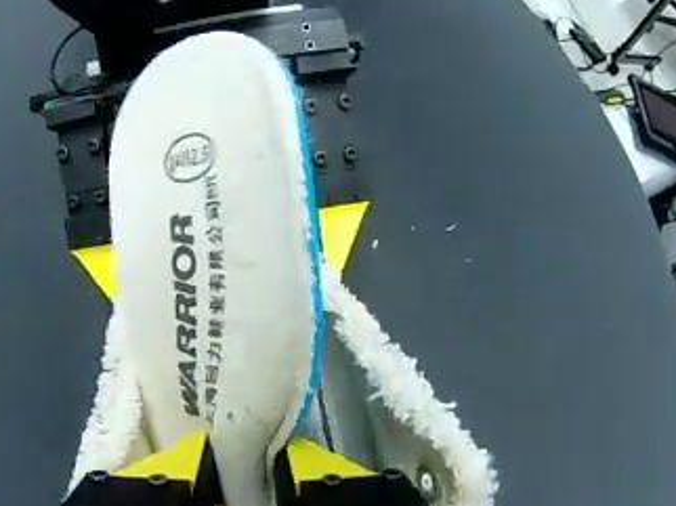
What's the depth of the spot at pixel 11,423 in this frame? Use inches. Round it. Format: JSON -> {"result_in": 6}
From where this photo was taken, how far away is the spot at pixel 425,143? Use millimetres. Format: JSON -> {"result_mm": 225}
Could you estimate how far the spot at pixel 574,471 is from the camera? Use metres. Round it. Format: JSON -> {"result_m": 0.19}
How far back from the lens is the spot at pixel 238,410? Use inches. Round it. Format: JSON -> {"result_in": 4}
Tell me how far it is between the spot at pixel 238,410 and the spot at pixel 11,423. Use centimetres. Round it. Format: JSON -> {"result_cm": 15}
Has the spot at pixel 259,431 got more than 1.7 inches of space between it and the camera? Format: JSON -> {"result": true}
